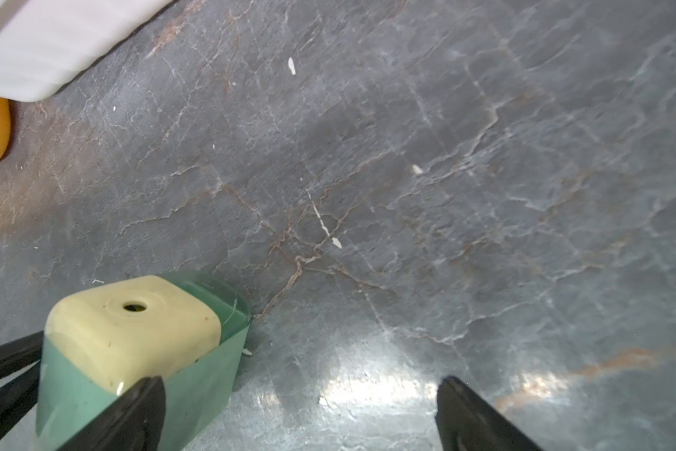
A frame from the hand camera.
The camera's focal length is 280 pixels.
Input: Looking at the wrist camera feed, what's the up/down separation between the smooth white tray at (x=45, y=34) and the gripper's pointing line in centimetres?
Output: In the tool frame, the up-or-down offset from the tool line to the smooth white tray at (x=45, y=34) is 10.9 cm up.
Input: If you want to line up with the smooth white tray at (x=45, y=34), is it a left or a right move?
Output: The side of the gripper that the smooth white tray at (x=45, y=34) is on is the left.
